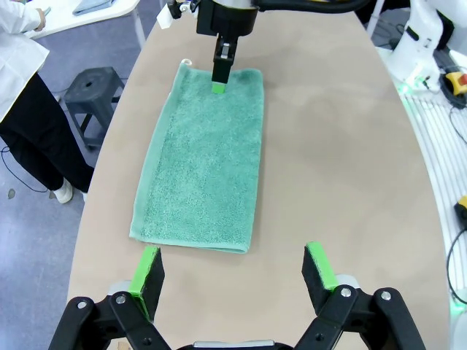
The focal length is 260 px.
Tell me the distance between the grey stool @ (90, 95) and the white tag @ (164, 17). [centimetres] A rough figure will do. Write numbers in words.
one hundred three centimetres

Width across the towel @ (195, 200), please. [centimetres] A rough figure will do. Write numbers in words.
eighteen centimetres

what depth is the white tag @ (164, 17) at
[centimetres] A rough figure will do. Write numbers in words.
thirty-five centimetres

